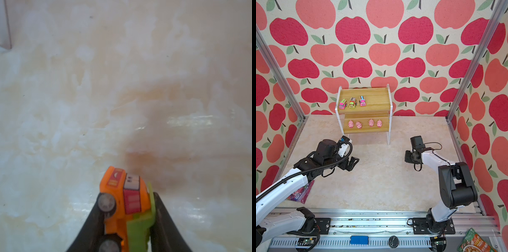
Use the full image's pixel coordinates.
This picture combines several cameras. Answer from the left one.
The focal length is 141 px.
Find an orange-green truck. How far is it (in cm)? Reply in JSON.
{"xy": [125, 203], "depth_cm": 7.4}
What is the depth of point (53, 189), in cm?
14.2
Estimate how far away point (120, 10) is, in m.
0.12
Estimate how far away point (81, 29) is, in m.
0.13
